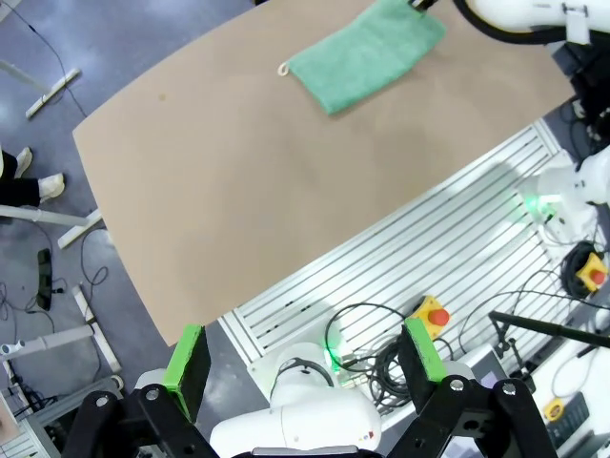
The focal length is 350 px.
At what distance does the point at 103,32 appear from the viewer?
5.695 feet

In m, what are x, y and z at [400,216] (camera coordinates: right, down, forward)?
(0.233, -0.045, 0.806)

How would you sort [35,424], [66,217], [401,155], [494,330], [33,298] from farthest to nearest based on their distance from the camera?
[33,298]
[66,217]
[35,424]
[494,330]
[401,155]

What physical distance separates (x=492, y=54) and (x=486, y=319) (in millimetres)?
669

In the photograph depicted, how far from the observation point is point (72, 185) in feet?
5.457

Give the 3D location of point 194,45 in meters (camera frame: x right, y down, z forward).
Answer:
(-0.265, -0.462, 0.726)

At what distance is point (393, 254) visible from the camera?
803 mm

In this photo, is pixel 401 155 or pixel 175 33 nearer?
pixel 401 155

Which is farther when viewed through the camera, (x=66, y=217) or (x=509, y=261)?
(x=66, y=217)

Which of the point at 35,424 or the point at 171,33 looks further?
the point at 171,33

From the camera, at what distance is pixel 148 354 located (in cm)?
155.9

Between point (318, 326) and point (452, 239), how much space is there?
389 mm

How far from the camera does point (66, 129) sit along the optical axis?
5.561 ft

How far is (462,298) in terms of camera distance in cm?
78.9

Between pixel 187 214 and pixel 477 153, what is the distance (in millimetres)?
635

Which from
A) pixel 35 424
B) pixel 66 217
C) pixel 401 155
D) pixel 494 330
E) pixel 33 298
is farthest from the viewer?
pixel 33 298

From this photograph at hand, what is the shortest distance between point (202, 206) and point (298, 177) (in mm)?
208

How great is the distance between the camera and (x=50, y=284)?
1.599 meters

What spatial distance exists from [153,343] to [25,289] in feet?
3.306

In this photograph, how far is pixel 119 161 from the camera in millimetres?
714

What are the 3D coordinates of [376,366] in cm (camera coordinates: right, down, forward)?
(16.7, 29.9, 73.6)

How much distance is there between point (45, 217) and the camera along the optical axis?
1256mm

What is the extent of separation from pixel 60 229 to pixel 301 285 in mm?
1621
